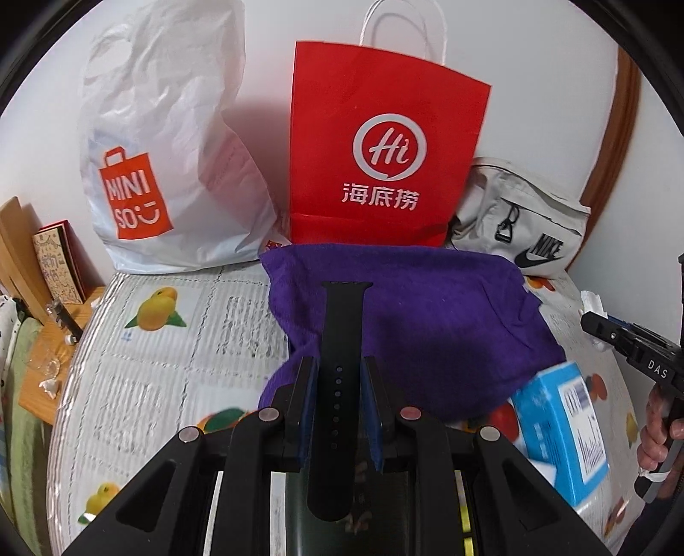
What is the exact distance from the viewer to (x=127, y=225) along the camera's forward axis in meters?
0.207

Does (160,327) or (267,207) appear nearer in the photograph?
(160,327)

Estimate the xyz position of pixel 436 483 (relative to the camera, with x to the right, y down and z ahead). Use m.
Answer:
(0.024, 0.046, 0.049)

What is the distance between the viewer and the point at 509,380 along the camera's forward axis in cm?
24.9

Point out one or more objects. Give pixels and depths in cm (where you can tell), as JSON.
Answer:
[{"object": "fruit-print table cover", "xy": [170, 364], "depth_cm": 22.1}, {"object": "white plastic bag", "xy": [167, 170], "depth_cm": 17.6}, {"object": "black watch strap", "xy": [339, 364], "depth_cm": 12.2}, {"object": "blue box", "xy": [560, 432]}, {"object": "purple towel", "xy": [427, 316], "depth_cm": 30.2}, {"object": "red paper bag", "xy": [384, 145], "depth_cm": 25.8}]

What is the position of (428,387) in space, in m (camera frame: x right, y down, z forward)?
(0.090, 0.090, 0.238)

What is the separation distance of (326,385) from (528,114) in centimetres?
57.0

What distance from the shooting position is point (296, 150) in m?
0.265

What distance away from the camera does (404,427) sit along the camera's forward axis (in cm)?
7.3

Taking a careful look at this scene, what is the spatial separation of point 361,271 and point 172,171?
24.2cm

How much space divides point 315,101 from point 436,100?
13.4 centimetres

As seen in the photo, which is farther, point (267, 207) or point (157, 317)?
point (267, 207)

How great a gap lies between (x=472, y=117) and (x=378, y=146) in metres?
0.127

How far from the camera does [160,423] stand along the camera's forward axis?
0.587ft

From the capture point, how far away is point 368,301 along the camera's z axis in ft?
1.007

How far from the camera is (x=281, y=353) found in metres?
0.249

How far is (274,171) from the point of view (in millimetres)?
347

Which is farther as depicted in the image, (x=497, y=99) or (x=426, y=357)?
(x=497, y=99)
